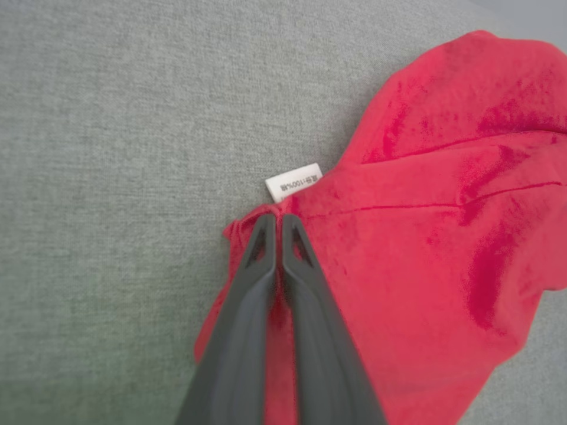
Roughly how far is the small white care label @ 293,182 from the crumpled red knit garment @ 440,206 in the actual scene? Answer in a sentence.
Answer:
That's roughly 2.8 inches.
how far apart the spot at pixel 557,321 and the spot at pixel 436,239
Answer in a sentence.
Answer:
It comes to 5.1 inches.
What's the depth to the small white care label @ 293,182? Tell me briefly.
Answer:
About 5.0 inches from the camera.
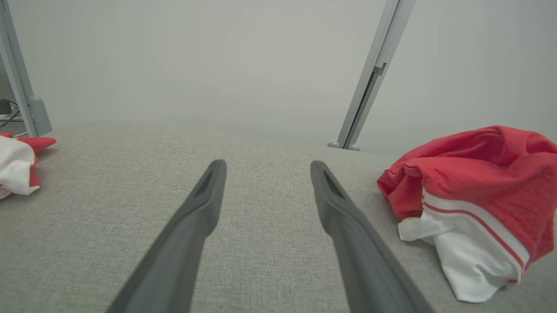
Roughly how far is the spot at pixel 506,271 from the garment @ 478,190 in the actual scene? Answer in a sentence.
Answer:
That's roughly 3.1 inches.
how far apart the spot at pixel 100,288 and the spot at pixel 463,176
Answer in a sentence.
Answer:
It comes to 12.1 inches.
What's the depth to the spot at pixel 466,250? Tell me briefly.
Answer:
About 8.3 inches from the camera.
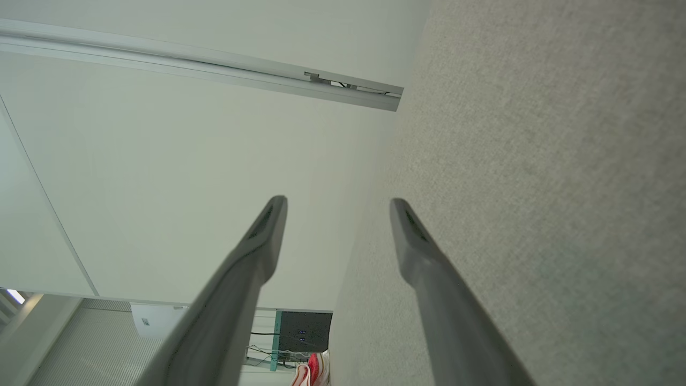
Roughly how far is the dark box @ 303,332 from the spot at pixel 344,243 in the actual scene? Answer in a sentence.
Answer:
That's roughly 53.2 inches.
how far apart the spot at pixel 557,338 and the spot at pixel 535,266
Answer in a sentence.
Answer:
It comes to 1.3 inches.
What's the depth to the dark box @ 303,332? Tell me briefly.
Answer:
About 77.5 inches from the camera.
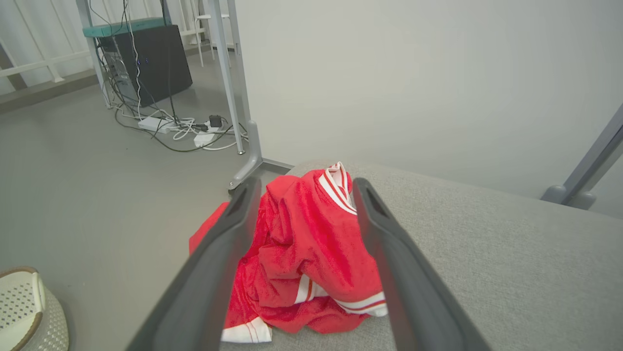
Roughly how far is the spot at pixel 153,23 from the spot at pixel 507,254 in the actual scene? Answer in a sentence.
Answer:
That's roughly 70.9 inches.
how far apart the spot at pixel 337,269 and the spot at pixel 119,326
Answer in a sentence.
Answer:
It comes to 30.0 inches.
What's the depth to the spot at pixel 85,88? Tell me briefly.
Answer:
About 76.1 inches from the camera.
